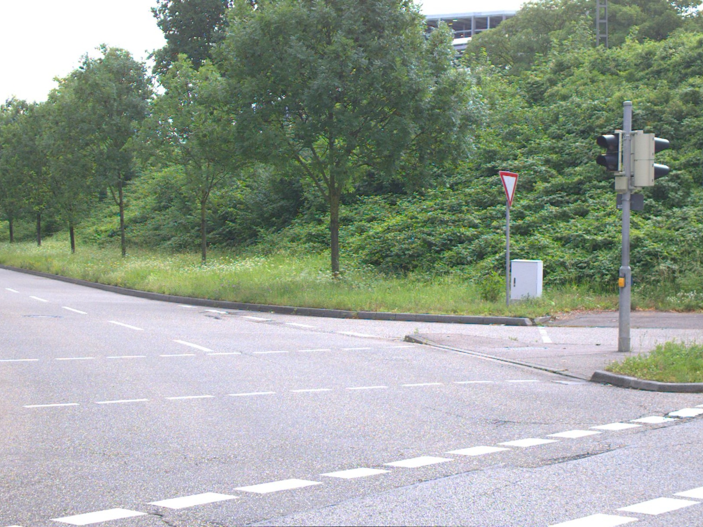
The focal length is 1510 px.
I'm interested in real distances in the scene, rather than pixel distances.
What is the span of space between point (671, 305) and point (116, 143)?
39212 millimetres

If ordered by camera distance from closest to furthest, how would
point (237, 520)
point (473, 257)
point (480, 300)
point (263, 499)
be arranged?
point (237, 520)
point (263, 499)
point (480, 300)
point (473, 257)

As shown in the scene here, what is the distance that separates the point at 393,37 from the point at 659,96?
8350 millimetres

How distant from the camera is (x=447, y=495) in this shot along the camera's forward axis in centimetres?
916

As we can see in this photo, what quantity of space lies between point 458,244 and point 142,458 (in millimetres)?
29455

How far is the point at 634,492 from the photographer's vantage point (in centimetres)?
923

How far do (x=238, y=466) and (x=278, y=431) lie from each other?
1.87m

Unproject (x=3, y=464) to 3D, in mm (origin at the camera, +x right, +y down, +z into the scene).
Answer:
(-2385, 1366, 10296)

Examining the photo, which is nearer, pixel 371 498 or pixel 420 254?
pixel 371 498

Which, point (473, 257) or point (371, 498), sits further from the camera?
point (473, 257)

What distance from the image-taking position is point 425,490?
9.32 meters

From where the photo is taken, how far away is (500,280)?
33.6 meters

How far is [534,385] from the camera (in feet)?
52.9

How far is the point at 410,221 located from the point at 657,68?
9102 millimetres

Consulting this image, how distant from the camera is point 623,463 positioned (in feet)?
34.8

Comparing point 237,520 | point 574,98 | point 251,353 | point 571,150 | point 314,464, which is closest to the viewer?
point 237,520

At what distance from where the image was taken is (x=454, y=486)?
30.9 ft

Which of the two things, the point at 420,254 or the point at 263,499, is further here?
the point at 420,254

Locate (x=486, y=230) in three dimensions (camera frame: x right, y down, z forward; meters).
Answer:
(3.50, -0.85, 39.07)

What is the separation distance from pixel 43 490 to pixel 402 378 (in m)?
7.82

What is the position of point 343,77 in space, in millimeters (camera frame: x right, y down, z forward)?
(-198, -4461, 36435)

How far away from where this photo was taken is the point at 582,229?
119 feet

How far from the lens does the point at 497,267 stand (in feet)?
118
